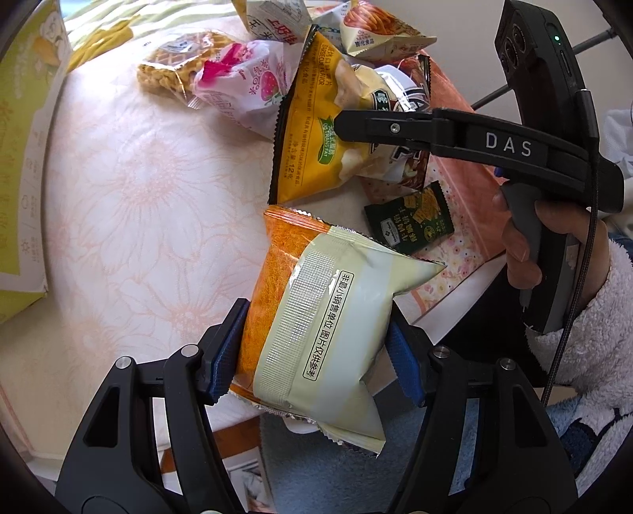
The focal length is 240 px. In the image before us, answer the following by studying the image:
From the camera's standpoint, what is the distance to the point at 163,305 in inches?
5.00

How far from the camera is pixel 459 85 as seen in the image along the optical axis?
1.774 feet

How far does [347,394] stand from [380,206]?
0.453 feet

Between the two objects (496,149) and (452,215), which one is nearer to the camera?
(496,149)

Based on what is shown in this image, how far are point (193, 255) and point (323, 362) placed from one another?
0.349 ft

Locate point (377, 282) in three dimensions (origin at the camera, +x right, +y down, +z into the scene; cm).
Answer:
(2.4, 1.5, 9.1)

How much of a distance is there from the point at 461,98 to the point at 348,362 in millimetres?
260

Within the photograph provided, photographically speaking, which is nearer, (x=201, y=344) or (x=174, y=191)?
(x=201, y=344)

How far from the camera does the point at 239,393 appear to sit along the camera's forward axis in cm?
8.9

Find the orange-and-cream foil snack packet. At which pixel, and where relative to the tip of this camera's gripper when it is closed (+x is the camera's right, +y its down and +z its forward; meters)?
(317, 316), offset (0.001, -0.008, -0.045)

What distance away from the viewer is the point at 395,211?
18.3 cm

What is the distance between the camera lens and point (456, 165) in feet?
0.719

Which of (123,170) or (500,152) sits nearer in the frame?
(500,152)

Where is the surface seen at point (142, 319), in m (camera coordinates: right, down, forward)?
(-0.110, 0.049, 0.120)

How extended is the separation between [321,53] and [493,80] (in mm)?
706

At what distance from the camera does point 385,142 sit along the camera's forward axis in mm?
108

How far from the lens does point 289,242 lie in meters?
0.105

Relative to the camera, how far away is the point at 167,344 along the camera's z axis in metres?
0.123
